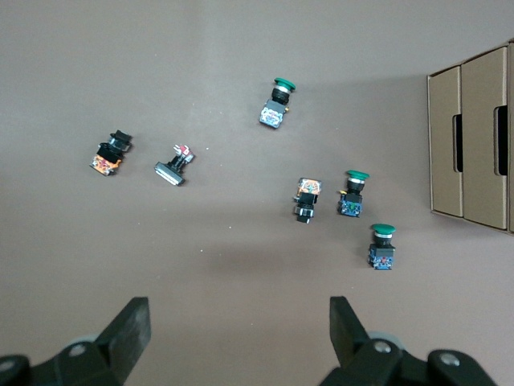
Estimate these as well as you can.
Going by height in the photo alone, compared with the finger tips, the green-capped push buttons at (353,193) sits higher.
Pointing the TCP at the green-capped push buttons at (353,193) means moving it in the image up.
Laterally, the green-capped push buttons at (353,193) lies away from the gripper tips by 0.181 m right.
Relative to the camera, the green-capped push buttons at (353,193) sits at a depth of 0.547 m.
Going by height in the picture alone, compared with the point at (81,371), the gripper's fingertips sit higher.
